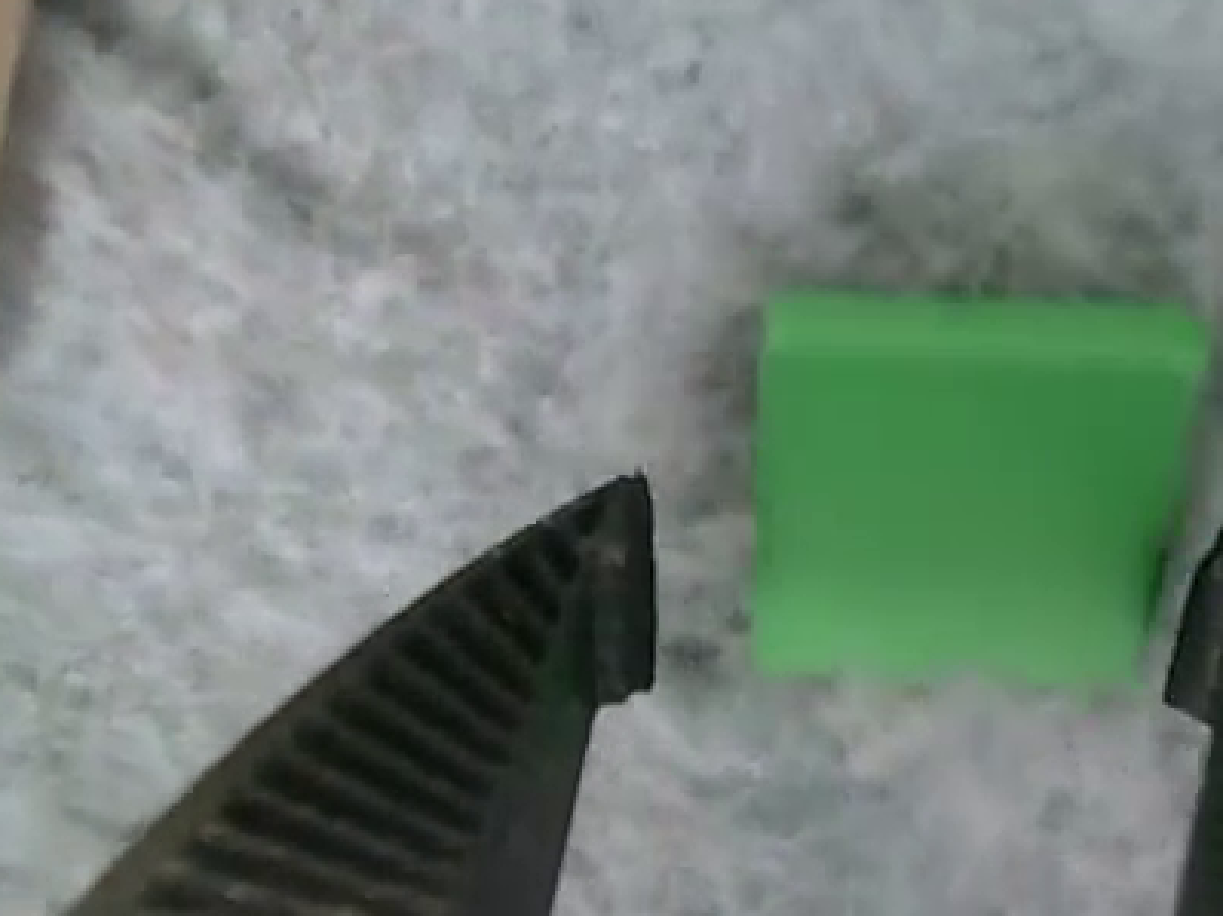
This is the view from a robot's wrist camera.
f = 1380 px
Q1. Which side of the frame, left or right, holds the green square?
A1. right

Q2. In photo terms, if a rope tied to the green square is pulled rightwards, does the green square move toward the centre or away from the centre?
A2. away from the centre

